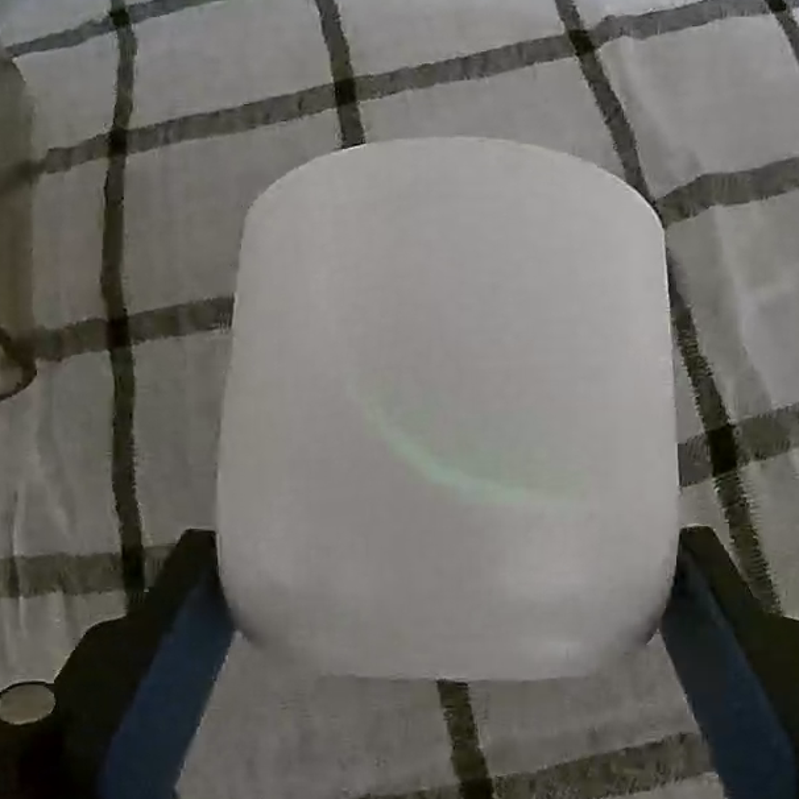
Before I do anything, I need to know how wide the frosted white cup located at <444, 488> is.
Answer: ~59 mm
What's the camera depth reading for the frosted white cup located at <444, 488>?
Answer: ~91 mm
